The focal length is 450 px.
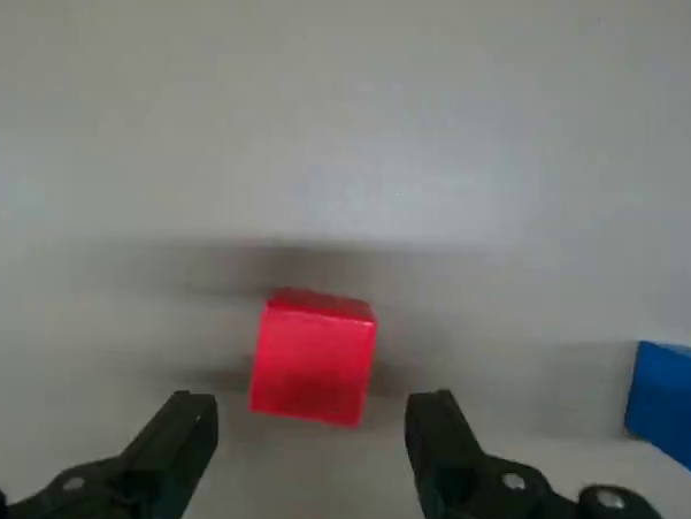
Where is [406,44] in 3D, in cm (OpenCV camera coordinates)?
(3.1, -10.9, 22.6)

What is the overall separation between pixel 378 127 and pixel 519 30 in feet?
0.29

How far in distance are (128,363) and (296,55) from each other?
18.2 cm

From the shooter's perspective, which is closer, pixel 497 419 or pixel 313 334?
pixel 313 334

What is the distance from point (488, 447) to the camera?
239 mm

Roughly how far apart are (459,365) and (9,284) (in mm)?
240

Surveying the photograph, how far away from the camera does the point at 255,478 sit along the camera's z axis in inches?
9.35

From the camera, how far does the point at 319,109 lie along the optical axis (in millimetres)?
227

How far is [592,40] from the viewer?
22.8 centimetres

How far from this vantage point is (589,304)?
0.24m

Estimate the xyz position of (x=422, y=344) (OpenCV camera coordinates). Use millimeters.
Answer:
(41, 45, 235)

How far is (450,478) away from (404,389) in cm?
13.9

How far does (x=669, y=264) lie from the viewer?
0.23m

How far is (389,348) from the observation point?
0.23 meters

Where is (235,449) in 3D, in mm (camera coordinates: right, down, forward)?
(-59, 102, 237)

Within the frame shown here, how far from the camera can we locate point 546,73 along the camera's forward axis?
0.23 meters

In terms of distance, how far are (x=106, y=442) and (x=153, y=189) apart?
137mm

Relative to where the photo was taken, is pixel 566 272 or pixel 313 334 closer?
pixel 313 334

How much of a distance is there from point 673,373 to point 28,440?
1.090 ft

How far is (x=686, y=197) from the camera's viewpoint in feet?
0.77

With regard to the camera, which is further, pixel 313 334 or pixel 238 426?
pixel 238 426
